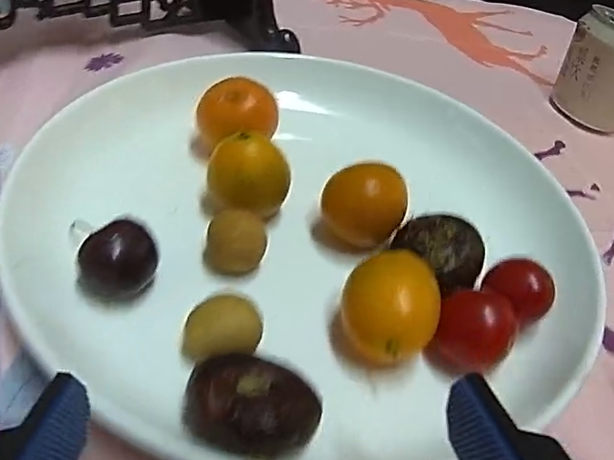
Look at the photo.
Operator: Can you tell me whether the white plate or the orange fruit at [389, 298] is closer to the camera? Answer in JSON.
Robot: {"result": "orange fruit"}
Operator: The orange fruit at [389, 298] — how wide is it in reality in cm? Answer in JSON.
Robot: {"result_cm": 3.6}
